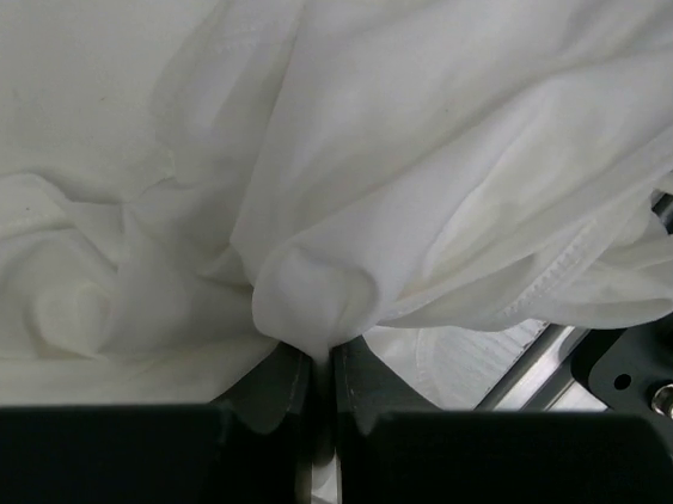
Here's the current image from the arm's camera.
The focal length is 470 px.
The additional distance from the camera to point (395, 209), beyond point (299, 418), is 44 mm.
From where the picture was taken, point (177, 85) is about 130 mm away.
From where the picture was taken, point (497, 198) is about 128 mm away.
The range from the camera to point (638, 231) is 147 mm.
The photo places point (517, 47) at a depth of 131 mm.
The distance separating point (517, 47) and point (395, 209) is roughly 61 mm.
